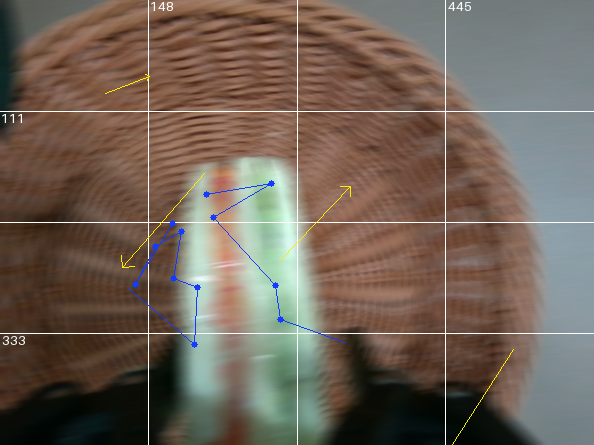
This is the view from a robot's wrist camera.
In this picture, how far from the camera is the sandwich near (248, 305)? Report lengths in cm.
13.0 cm
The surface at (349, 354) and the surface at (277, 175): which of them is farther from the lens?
The surface at (277, 175)
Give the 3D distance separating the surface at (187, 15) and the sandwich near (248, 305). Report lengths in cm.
12.9 cm
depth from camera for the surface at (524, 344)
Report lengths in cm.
16.6 cm
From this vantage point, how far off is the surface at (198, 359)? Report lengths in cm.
12.2 cm
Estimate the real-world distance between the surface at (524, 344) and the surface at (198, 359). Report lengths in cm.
14.6 cm
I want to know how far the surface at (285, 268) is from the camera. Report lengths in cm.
14.1 cm
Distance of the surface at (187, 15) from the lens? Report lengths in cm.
15.8 cm
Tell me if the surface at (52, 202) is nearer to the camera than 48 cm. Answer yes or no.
Yes
